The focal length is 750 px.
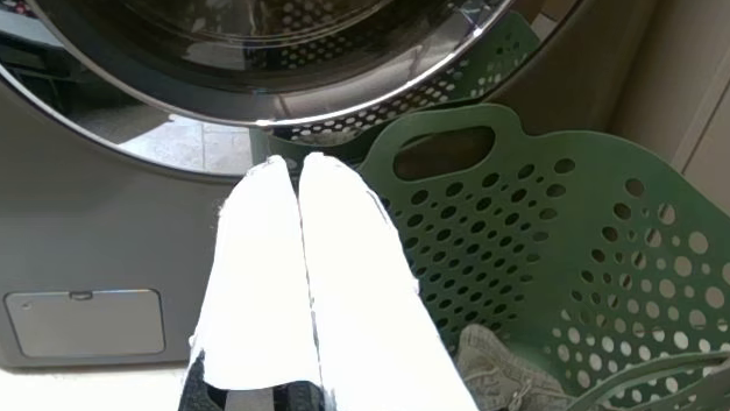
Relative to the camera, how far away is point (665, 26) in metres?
0.722

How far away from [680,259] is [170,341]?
506 millimetres

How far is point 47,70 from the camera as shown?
0.553 m

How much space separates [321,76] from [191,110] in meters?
0.111

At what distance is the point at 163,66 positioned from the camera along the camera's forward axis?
1.912 feet

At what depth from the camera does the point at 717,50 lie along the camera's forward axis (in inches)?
27.78

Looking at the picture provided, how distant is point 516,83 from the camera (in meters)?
0.674

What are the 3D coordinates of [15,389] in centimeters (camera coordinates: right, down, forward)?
(-39.3, 20.8, 79.7)

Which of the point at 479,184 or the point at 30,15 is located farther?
the point at 479,184

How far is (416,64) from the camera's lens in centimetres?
63.1

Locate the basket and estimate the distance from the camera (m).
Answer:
(603, 280), 0.803 m

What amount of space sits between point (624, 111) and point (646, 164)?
2.45 inches

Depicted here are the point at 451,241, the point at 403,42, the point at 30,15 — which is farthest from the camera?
the point at 451,241

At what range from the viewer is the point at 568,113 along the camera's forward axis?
726 millimetres

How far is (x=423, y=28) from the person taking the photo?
62.5 cm

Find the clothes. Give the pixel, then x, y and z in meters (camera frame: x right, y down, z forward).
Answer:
[510, 378], at (0.150, 0.184, 0.836)

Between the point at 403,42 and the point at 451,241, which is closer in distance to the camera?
the point at 403,42

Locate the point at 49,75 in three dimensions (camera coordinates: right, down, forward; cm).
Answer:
(-24.4, -10.2, 55.5)

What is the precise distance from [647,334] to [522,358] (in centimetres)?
15.8
